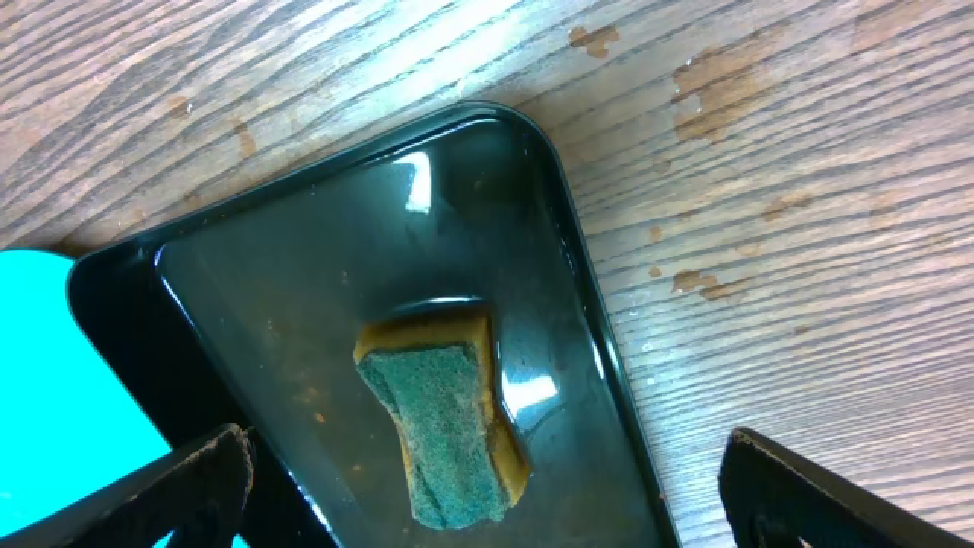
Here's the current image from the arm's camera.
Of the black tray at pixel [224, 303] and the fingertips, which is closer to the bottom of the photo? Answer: The fingertips.
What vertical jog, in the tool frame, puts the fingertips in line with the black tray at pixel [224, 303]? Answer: 0.034 m down.
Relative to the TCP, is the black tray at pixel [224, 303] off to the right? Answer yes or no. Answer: no
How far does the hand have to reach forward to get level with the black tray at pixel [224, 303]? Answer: About 0.122 m.
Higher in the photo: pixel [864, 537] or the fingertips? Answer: The fingertips.
